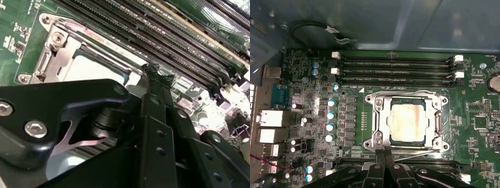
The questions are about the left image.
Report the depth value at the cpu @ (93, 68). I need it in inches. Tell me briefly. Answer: 6.9 inches, roughly.
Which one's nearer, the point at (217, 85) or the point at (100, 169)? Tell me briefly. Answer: Looks like the point at (100, 169).
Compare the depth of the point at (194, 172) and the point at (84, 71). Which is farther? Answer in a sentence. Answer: It's the point at (84, 71).
